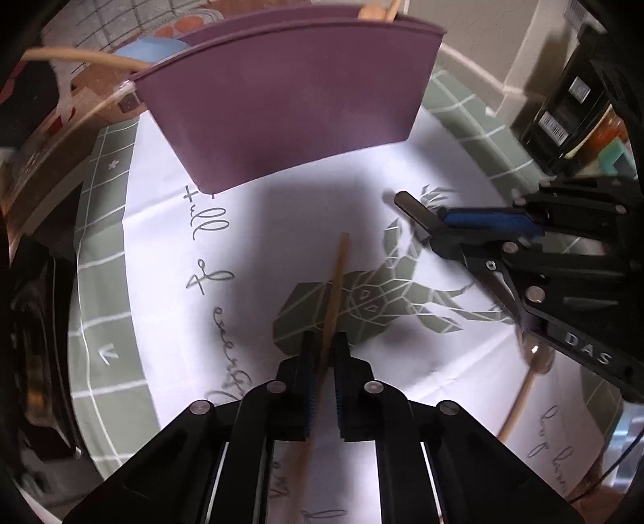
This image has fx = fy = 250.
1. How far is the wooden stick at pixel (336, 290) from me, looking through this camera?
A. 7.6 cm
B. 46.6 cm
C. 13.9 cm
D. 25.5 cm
C
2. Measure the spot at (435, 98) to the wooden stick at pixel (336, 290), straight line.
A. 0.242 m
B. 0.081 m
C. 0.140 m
A
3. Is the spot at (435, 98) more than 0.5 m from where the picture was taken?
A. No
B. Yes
A
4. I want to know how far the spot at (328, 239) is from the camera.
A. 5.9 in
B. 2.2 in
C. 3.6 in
A
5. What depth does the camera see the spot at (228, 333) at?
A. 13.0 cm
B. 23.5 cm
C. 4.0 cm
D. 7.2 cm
A
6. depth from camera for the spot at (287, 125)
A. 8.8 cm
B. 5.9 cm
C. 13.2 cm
C
